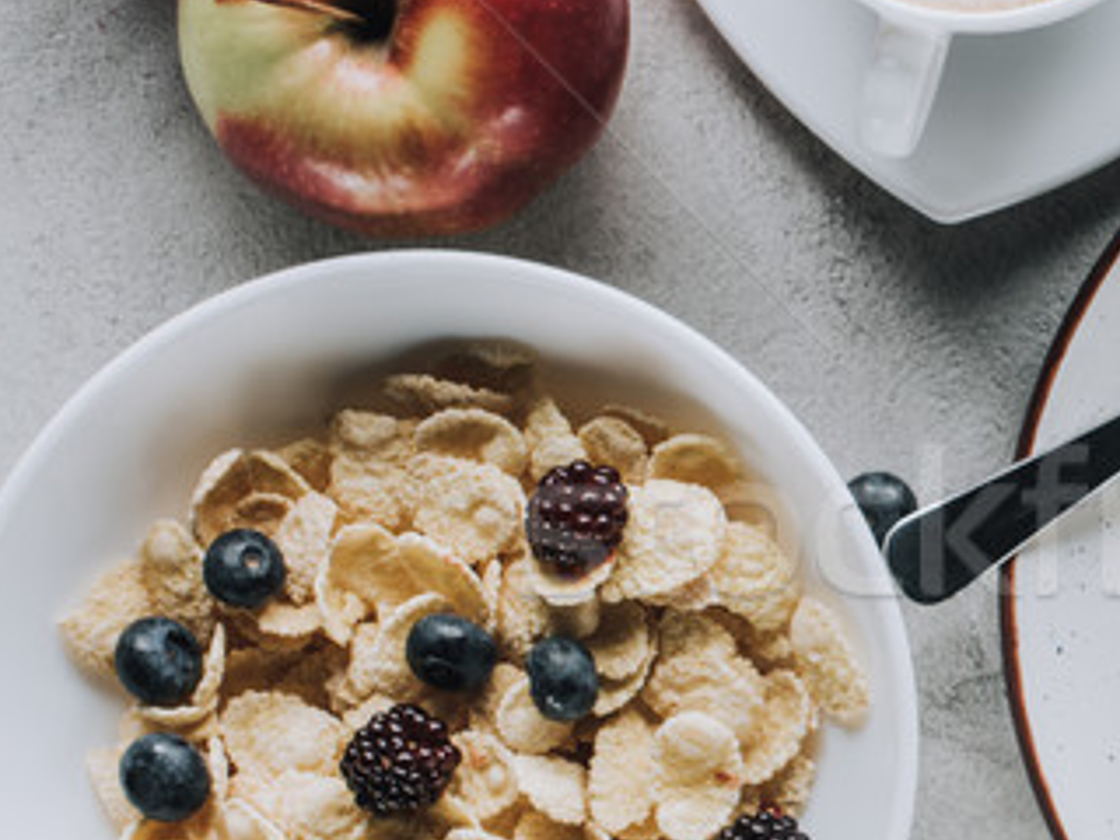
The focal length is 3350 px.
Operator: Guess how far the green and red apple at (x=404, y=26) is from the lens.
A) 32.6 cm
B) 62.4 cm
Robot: B
